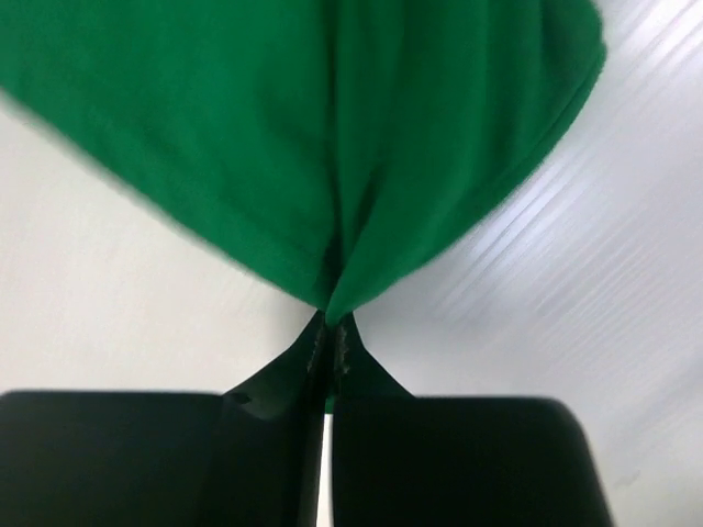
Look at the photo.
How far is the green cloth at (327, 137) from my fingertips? 6.0 cm
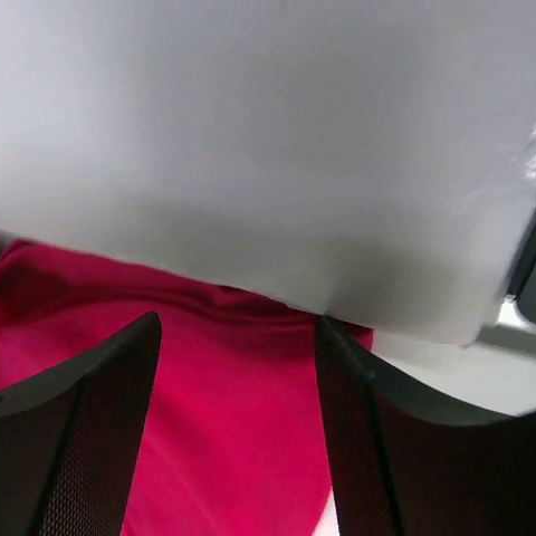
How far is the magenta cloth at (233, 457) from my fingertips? 7.4 cm
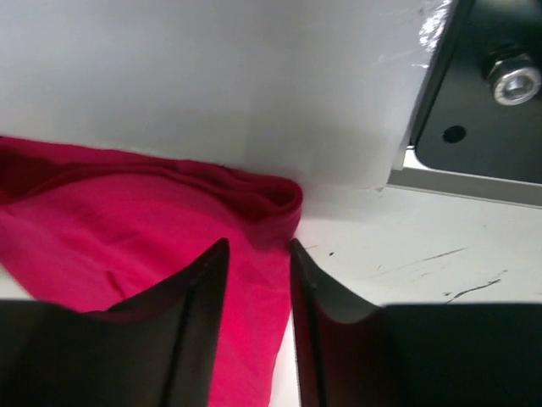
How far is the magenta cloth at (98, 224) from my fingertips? 8.4 cm
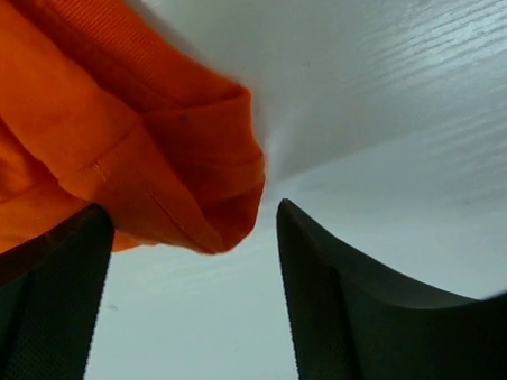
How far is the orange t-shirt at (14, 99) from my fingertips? 6.7 cm
